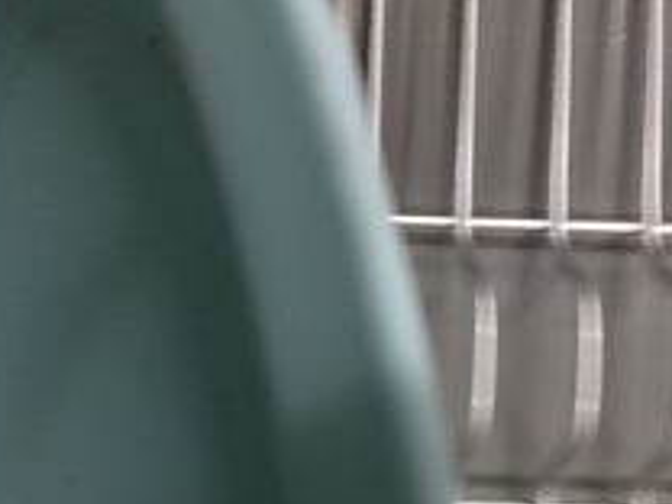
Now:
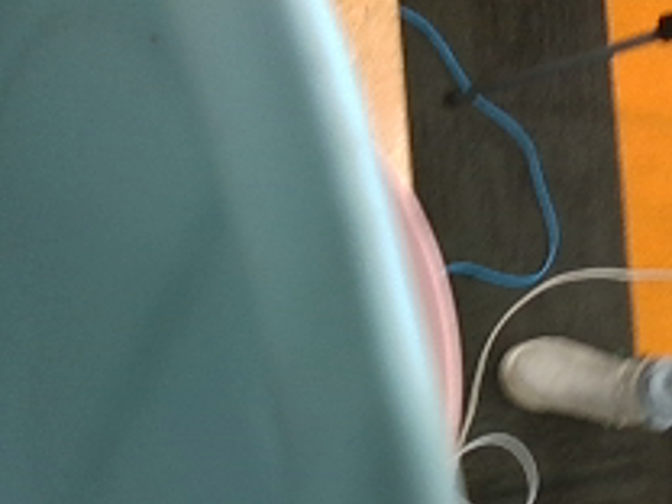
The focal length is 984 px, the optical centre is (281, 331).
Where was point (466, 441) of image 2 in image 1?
out of view
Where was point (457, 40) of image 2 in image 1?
out of view
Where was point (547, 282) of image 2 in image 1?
out of view
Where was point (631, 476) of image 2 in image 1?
out of view
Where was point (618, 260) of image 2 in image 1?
out of view
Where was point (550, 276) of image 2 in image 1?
out of view
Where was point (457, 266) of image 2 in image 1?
out of view
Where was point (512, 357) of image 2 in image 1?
out of view
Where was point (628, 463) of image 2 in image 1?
out of view
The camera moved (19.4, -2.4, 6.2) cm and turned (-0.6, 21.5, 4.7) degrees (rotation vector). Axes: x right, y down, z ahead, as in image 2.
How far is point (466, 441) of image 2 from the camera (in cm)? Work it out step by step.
Same point in image 1: out of view, so can't triangulate
Estimated depth ≈ 141.2 cm
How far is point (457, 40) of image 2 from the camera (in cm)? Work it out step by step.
Same point in image 1: out of view, so can't triangulate
Estimated depth ≈ 142.9 cm
